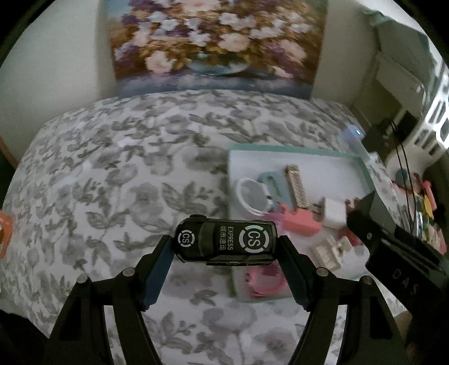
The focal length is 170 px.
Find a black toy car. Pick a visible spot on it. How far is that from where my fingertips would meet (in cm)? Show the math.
Where the fingertips would meet: pixel (223, 237), depth ≈ 13.1 cm
Black toy car: pixel (226, 241), depth ≈ 9.8 cm
Ahead = object depth - fingertip depth = 9.8 - 13.1 = -3.3 cm
Right of the fingertips ≈ 0.2 cm
Down from the fingertips ≈ -0.6 cm
Distance = √(ahead² + right² + down²) = √((-3.3)² + 0.2² + (-0.6)²) = 3.4 cm
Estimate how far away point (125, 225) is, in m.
0.228
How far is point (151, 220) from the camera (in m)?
0.234
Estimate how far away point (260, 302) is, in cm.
18.4
